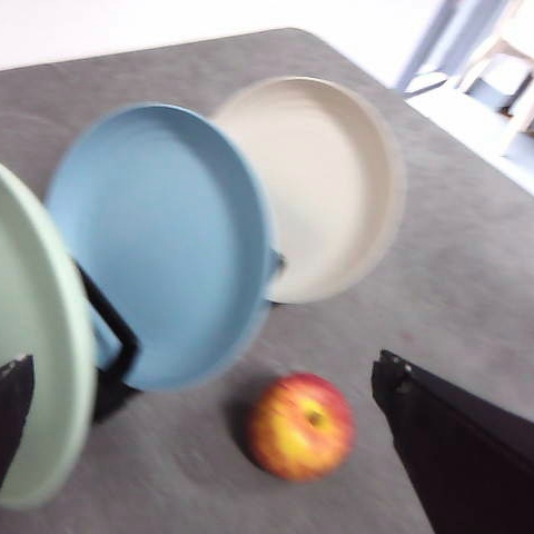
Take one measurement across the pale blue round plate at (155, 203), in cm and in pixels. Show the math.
Physical span ≈ 19.5 cm
Edge pixels: (116, 113), (228, 363)
Span in pixels = √((228 − 116)² + (363 − 113)²) = 274 px
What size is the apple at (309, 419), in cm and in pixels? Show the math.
Physical span ≈ 7.7 cm
Edge pixels: (263, 466), (339, 391)
Span in pixels = √((339 − 263)² + (466 − 391)²) = 107 px
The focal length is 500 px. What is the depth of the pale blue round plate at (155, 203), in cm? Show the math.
Depth = focal length × physical span / span in pixels = 500 × 19.5 / 274 = 35.6 cm
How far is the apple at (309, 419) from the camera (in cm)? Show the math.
Depth = focal length × physical span / span in pixels = 500 × 7.7 / 107 = 36.0 cm
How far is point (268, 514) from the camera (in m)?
0.365
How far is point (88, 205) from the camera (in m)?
0.398
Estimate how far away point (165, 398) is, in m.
0.400
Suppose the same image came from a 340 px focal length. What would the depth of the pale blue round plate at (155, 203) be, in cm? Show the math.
Depth = focal length × physical span / span in pixels = 340 × 19.5 / 274 = 24.2 cm
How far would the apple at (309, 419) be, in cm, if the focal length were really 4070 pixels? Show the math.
Depth = focal length × physical span / span in pixels = 4070 × 7.7 / 107 = 292.9 cm
